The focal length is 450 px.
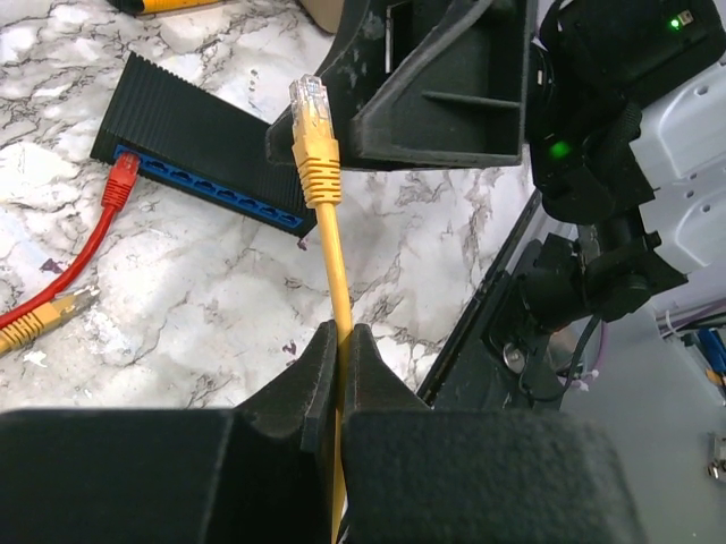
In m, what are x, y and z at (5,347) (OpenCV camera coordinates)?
(-0.158, 0.031, 0.193)

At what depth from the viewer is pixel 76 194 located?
0.789 feet

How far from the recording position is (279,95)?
37.0 centimetres

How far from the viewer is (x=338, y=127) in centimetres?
19.9

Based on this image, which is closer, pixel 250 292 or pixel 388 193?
pixel 250 292

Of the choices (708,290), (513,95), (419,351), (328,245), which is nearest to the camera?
(328,245)

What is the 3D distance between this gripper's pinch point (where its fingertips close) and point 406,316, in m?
0.218

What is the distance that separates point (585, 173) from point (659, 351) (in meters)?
0.524

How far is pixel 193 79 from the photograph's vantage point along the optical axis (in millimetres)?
322

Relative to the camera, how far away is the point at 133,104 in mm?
251

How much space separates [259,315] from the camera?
28.1 cm

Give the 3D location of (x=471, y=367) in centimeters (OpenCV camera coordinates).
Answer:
(9.1, 7.8, 38.5)

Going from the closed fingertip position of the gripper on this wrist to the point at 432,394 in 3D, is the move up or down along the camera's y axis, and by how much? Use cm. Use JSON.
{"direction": "down", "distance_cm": 7.3}

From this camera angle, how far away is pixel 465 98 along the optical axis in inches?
6.63

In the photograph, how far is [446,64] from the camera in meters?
0.167

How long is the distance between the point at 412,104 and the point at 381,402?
0.369 feet

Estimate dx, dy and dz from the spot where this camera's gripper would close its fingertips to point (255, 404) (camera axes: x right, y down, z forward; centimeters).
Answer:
(-1.4, 0.5, -6.7)

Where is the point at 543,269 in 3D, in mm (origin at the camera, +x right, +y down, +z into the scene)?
(183, -9, 458)

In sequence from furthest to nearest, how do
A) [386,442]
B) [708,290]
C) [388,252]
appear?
[708,290] → [388,252] → [386,442]

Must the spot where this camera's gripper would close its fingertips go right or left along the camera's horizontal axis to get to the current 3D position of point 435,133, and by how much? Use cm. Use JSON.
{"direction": "right", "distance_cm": 3.2}

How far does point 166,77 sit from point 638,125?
11.35 inches

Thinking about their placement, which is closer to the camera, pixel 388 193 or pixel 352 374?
pixel 352 374

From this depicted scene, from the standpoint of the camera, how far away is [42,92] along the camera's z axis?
0.251 metres

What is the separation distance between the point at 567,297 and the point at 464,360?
0.409 ft

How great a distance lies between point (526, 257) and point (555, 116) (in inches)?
10.39

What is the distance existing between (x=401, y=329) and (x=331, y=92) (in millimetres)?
205

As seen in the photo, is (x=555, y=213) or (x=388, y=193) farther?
(x=388, y=193)
